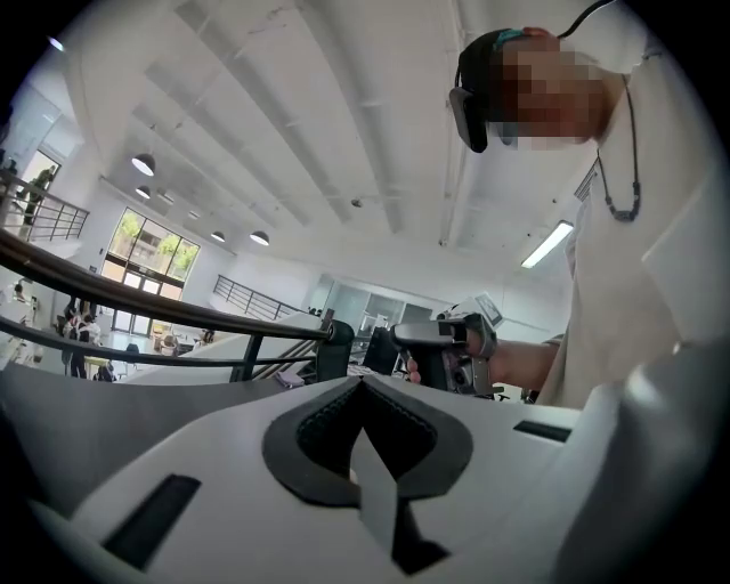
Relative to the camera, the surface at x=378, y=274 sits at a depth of 4008 mm.
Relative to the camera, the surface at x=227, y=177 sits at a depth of 3470 mm.
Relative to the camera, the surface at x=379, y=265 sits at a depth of 4057 mm.
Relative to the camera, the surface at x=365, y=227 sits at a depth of 4451 mm.
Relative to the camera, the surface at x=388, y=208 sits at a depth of 3291 mm.
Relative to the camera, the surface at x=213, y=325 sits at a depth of 567 mm.
